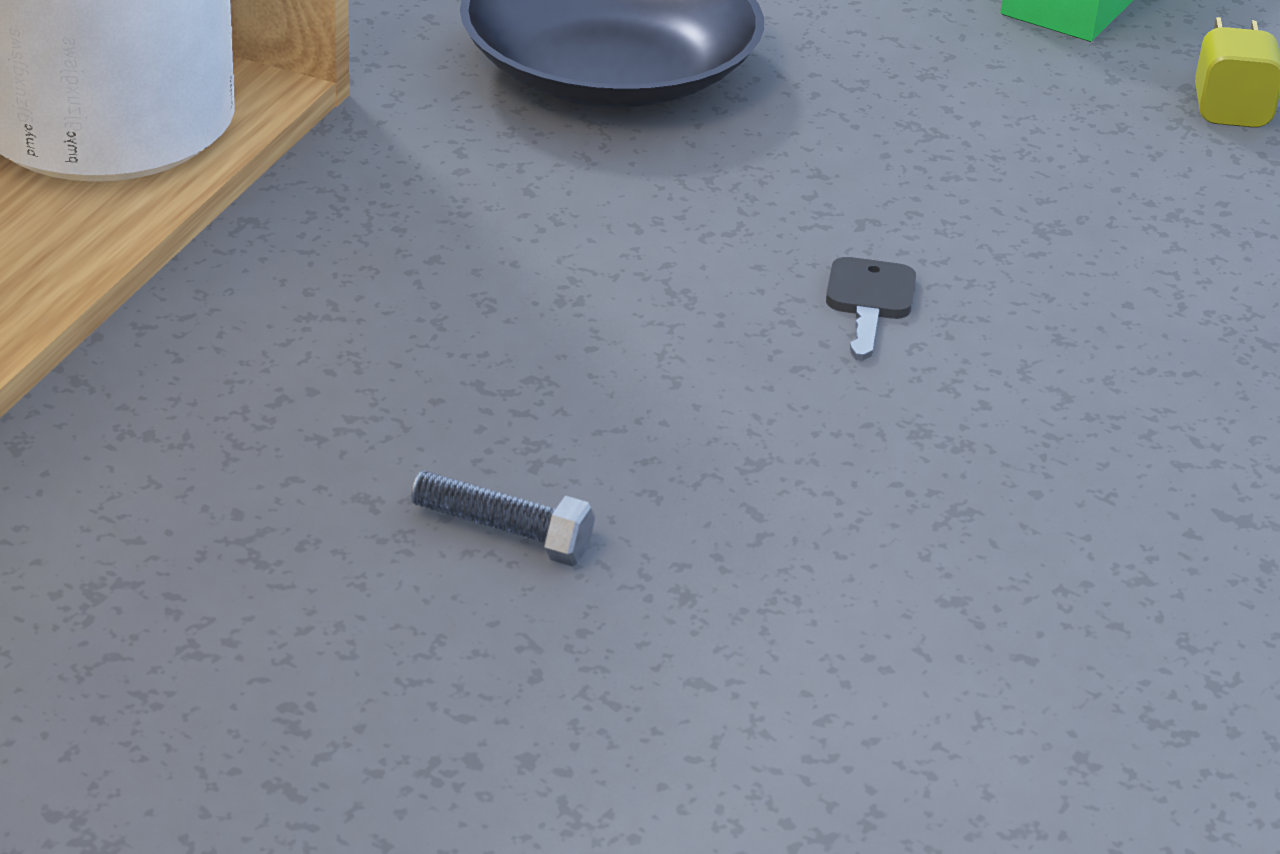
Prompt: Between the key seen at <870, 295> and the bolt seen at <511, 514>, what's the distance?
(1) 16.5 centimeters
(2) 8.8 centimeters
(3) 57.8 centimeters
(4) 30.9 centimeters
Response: 1

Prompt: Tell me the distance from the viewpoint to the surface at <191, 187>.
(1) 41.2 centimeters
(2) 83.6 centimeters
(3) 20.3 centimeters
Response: 2

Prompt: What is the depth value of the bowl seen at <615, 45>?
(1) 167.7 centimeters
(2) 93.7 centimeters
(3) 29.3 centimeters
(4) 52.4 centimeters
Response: 2

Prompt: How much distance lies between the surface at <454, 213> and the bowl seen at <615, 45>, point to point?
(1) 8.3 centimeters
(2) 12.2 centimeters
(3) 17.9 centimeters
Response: 2

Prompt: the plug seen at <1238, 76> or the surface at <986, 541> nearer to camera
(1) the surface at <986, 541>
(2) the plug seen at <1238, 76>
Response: 1

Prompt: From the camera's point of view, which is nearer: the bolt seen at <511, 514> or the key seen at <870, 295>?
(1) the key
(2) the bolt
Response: 2

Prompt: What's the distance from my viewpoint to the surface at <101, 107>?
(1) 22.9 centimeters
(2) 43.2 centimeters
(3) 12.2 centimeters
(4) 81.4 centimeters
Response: 4

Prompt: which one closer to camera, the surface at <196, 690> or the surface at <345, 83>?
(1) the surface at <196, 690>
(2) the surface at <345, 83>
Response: 1

